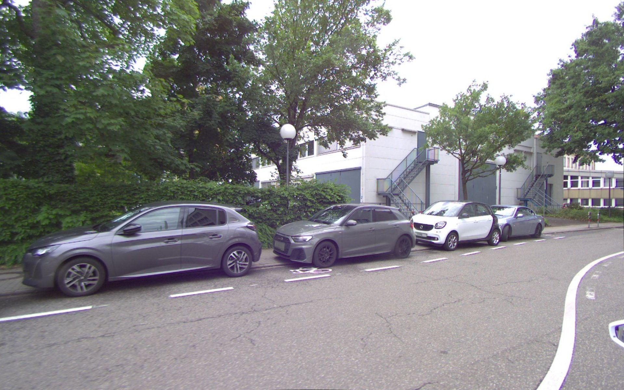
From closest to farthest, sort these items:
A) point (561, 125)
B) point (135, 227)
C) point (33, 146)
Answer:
1. point (135, 227)
2. point (33, 146)
3. point (561, 125)

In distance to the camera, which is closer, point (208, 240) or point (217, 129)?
point (208, 240)

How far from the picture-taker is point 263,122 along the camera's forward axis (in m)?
13.0

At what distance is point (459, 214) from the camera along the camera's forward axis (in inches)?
413

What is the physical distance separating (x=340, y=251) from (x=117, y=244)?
15.0 ft

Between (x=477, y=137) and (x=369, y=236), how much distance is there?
481 inches

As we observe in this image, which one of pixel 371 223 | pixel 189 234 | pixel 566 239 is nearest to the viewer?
pixel 189 234

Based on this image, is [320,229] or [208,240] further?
[320,229]

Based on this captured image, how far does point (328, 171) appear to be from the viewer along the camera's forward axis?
25013mm

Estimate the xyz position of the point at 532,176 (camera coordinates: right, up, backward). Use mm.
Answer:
(22435, 1999, -32861)

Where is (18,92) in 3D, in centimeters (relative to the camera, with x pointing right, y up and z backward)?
(-574, 196, -620)

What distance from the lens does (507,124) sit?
63.3 feet

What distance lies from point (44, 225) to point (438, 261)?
9.29 m

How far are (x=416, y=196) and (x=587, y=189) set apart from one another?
36.4 metres

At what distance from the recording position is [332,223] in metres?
7.70

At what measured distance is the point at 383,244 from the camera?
8340mm

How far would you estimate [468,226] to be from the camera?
10.7m

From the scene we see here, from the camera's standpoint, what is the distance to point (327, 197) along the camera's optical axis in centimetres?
1090

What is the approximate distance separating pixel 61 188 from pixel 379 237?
301 inches

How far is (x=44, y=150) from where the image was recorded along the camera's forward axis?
8.75 m

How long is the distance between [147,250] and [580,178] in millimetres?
57322

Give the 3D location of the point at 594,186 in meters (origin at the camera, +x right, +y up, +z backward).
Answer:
(38.30, 1.43, -43.75)
